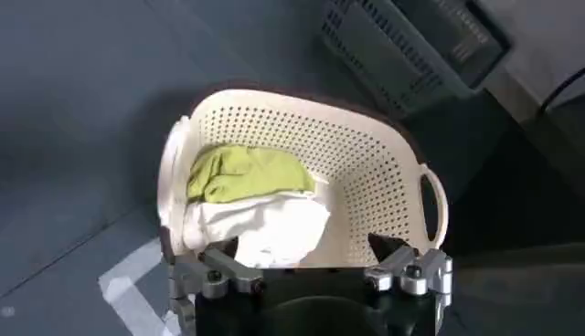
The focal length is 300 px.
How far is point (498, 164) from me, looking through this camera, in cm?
Approximately 89 cm.

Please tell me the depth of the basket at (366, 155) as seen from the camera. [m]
Approximately 0.56 m.

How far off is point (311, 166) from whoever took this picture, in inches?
Approximately 24 in.

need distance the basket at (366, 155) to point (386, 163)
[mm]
Approximately 38 mm.

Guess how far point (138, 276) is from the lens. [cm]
Approximately 46 cm.

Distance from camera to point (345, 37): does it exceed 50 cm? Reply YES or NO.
YES.

